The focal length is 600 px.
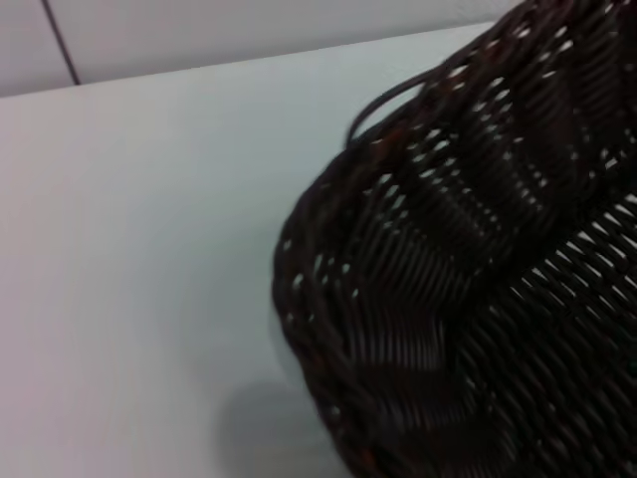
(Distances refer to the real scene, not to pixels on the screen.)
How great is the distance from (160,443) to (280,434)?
0.164 ft

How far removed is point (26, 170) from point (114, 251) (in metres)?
0.082

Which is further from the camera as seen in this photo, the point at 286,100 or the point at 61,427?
the point at 286,100

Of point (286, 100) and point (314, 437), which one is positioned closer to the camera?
point (314, 437)

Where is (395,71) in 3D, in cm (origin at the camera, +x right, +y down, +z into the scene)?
(5.6, -11.3, 40.5)

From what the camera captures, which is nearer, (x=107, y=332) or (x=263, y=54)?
(x=107, y=332)

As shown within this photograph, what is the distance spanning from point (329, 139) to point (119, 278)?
147 millimetres

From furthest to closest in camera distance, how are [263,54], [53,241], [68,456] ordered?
[263,54] > [53,241] > [68,456]

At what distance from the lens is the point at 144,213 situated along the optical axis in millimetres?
332

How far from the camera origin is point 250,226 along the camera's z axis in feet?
1.073

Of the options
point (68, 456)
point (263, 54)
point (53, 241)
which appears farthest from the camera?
point (263, 54)

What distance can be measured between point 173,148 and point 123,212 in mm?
53

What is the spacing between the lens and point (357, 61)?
411mm

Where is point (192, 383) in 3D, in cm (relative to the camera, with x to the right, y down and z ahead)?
(-5.3, 6.4, 27.2)

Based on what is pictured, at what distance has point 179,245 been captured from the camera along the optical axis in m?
0.319

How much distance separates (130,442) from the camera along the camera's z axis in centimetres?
25.7

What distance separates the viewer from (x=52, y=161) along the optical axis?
1.159 ft

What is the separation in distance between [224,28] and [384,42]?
0.111 metres

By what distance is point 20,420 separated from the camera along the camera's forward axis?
0.262 m

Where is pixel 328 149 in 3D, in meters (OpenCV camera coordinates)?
(0.010, -0.055, 0.362)

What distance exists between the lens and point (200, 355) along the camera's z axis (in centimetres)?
28.1

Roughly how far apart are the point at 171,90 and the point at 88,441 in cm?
22.6

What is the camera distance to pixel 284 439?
0.852 ft
